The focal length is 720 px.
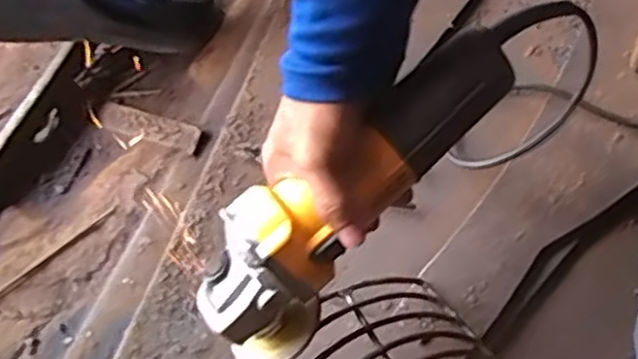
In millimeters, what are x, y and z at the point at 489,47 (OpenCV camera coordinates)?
(119, -92, 485)

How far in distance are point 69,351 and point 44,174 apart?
0.180m

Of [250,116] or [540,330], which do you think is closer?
[540,330]

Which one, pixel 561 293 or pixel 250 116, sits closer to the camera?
pixel 561 293

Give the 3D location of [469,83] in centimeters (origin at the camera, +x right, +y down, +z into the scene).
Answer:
(10.3, -6.5, 47.5)

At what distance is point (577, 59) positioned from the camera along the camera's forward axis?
2.123ft

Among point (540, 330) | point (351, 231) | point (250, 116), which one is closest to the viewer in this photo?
point (351, 231)

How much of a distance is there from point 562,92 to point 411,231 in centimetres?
19.2

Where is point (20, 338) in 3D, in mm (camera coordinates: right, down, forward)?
(-251, 137, 696)

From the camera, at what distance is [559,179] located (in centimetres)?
62.0

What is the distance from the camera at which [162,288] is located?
0.647 metres

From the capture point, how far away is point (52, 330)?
69.3cm

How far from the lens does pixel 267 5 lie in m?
0.757

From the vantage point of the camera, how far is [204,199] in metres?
0.672

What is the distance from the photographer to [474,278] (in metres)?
0.608

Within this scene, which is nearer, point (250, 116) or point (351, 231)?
point (351, 231)

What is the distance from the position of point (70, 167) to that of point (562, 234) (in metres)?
0.474

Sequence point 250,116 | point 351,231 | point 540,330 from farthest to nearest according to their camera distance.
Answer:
point 250,116 > point 540,330 > point 351,231

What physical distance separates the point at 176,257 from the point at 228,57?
21.4cm

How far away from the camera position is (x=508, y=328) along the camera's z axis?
59.0 cm

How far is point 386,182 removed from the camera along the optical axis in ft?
1.542

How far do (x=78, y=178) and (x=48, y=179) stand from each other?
2.6cm

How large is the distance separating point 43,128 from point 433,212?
0.400m
